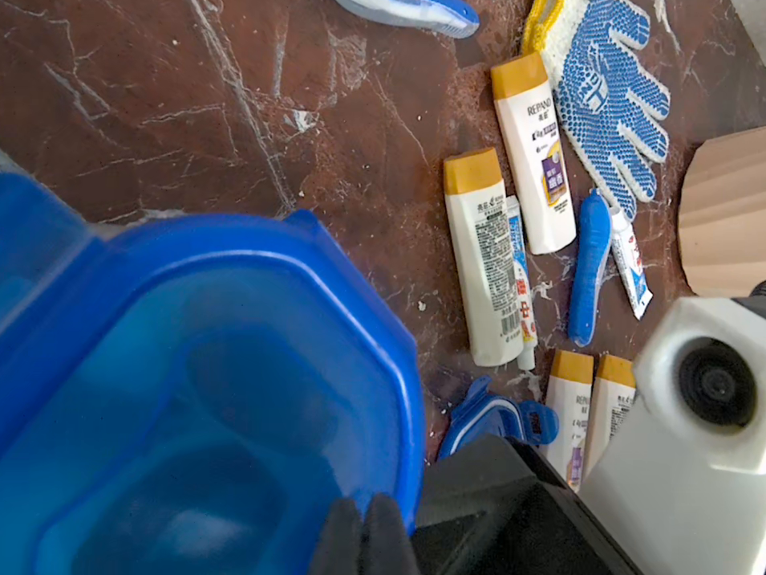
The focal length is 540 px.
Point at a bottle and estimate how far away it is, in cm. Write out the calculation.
Location: (472, 175)
Edges: (468, 153), (503, 364)
Apparent span = √((503 − 468)² + (364 − 153)²) = 214 px
Physical span ≈ 11.8 cm
Distance = focal length × physical span / apparent span = 540 × 11.8 / 214 = 29.8 cm
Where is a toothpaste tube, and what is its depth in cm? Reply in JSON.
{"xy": [622, 242], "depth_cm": 42.9}
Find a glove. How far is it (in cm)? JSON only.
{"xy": [585, 28], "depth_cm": 39.5}
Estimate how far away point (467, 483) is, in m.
0.153
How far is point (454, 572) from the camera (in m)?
0.163
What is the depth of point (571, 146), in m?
0.405
